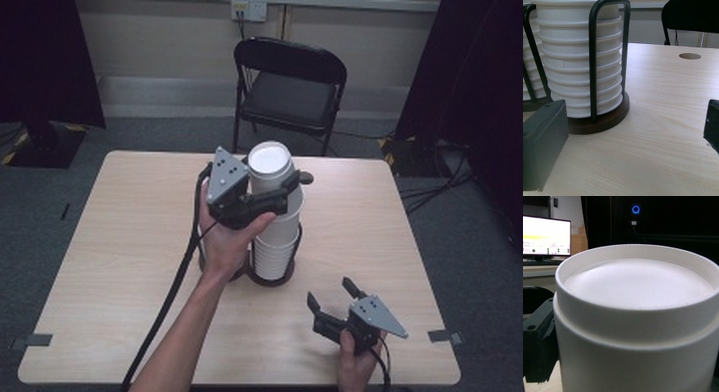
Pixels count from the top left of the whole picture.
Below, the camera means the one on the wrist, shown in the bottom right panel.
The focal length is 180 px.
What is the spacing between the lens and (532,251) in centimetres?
163.9

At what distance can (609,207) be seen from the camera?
121.3 centimetres

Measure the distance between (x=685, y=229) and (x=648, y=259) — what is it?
1.146 metres

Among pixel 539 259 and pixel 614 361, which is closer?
pixel 614 361

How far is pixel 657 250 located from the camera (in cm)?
11.2

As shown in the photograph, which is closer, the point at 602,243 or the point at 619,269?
the point at 619,269

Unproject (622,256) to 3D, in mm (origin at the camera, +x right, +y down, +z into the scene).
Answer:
(1, -24, 116)

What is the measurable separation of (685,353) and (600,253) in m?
0.071

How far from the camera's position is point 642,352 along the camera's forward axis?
52 mm

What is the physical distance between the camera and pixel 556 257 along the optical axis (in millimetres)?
1855

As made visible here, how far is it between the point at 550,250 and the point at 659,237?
1.085 metres

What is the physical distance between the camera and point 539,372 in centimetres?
7.0

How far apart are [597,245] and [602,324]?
4.503 ft

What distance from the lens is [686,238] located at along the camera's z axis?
1.120 m

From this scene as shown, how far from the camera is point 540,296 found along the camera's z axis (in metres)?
0.867

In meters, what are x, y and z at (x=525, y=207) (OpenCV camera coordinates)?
(-1.610, -1.459, 2.889)

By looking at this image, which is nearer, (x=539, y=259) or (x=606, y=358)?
(x=606, y=358)
